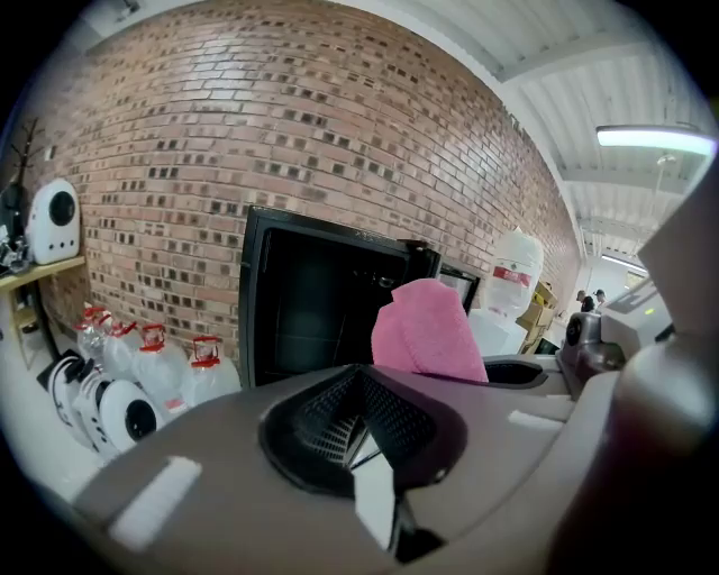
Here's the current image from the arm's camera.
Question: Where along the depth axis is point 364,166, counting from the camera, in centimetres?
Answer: 62 centimetres

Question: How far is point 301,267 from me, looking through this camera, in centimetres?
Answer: 61 centimetres

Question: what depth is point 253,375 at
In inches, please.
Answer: 14 inches

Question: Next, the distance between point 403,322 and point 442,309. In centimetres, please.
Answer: 3 centimetres

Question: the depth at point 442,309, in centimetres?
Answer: 10 centimetres

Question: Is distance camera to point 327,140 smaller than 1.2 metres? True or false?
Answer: true

